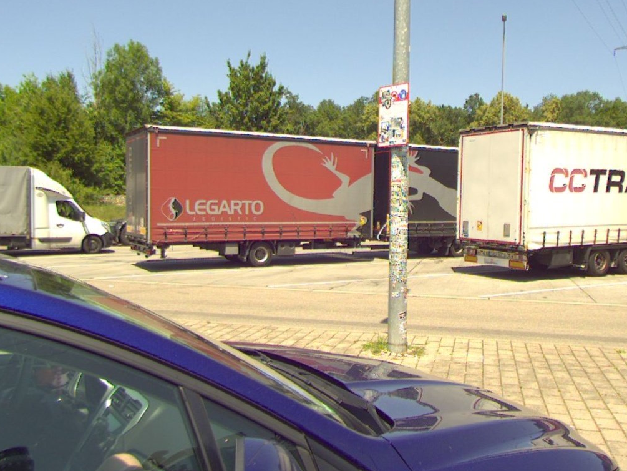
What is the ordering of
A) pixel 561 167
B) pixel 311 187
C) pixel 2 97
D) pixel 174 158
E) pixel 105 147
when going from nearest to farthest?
pixel 561 167 < pixel 174 158 < pixel 311 187 < pixel 105 147 < pixel 2 97

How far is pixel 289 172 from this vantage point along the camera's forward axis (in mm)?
19501

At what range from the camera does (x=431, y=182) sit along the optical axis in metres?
22.6

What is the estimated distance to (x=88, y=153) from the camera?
37502 mm

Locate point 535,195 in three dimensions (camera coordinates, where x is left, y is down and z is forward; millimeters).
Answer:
(-5823, -992, 16043)

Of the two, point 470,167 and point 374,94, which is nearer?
point 374,94

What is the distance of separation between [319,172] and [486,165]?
566cm

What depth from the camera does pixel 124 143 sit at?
752 inches

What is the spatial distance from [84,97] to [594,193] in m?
40.7

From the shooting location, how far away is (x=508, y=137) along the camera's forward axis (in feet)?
52.6

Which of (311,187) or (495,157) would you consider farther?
(311,187)

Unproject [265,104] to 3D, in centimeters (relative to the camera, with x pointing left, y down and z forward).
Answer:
(344, -905, 4414)

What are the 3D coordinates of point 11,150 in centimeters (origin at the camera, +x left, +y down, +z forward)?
(1831, -497, 3736)

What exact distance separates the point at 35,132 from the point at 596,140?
101ft

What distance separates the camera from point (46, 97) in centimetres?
3737

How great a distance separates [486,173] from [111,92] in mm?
32184

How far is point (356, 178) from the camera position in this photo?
20873mm

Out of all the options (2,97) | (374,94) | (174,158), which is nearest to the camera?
(374,94)

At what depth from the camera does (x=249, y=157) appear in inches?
739

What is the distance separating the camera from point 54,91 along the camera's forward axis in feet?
124

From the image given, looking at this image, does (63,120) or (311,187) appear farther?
(63,120)

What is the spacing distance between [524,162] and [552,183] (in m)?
1.14

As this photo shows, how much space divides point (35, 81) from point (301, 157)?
108 ft
